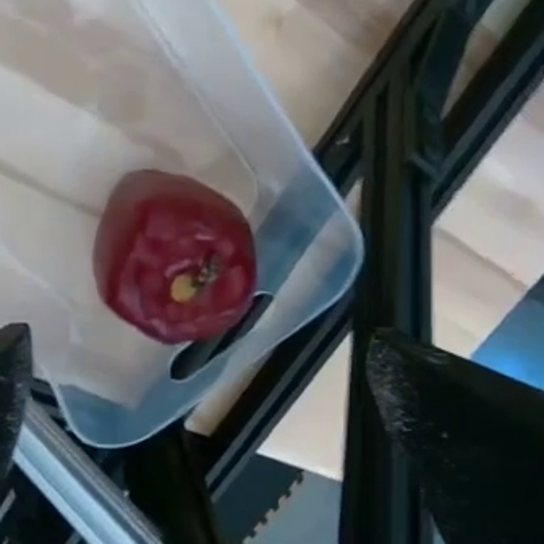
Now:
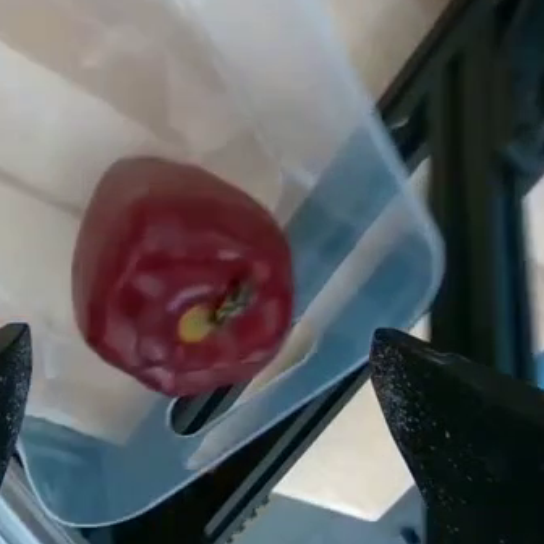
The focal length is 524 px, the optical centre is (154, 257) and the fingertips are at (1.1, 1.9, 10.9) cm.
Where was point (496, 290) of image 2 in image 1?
[400, 265]
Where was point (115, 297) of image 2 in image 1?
[126, 269]
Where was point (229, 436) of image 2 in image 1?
[211, 376]
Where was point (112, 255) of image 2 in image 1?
[123, 240]
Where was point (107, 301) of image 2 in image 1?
[120, 273]
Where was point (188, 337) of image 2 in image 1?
[178, 297]
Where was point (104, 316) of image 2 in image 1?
[117, 284]
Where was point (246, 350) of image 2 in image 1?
[220, 308]
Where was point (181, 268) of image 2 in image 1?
[172, 247]
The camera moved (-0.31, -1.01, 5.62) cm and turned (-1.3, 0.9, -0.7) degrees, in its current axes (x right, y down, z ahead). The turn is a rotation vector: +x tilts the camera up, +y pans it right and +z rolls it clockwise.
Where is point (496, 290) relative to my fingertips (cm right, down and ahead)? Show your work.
Same point in image 1: (400, 265)
Lens distortion: small
Without the rotation = (400, 265) rotated by (1.3, -0.9, 0.7) degrees = (390, 256)
Disparity in x = 390 - 496 = -106 px
Pixels from centre = 390 - 154 = 236 px
Depth = (focal length × move right - pixels from centre × move ahead) / disparity = (524 × (-0.31) - 236 × 5.62) / (-106) = (-162.44 - 1326.32) / (-106) = -1488.76 / (-106) = 14.0 cm
Right of the camera = (x - centre x) × depth / focal length = (496 - 154) × 14.0 / 524 = 9.1 cm
Down from the camera = (y - centre y) × depth / focal length = (290 - 257) × 14.0 / 524 = 0.9 cm
Offset = (right, down, depth) - fingertips = (9.1, 0.9, 14.0) - (1.1, 1.9, 10.9) = (8.0, -1.0, 3.1) cm
Between the fingers? no
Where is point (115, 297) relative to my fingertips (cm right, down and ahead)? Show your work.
Same point in image 1: (126, 269)
Lens distortion: small
Without the rotation = (126, 269) rotated by (1.3, -0.9, 0.7) degrees = (118, 257)
Disparity in y = 257 - 297 = -40 px
Pixels from centre = 257 - 257 = 0 px
Depth = (focal length × move down - pixels from centre × move ahead) / disparity = (524 × (-1.01) - 0 × 5.62) / (-40) = (-529.24 - 0) / (-40) = -529.24 / (-40) = 13.2 cm
Right of the camera = (x - centre x) × depth / focal length = (115 - 154) × 13.2 / 524 = -1.0 cm
Down from the camera = (y - centre y) × depth / focal length = (297 - 257) × 13.2 / 524 = 1.0 cm
Offset = (right, down, depth) - fingertips = (-1.0, 1.0, 13.2) - (1.1, 1.9, 10.9) = (-2.1, -0.9, 2.3) cm
Between the fingers? no
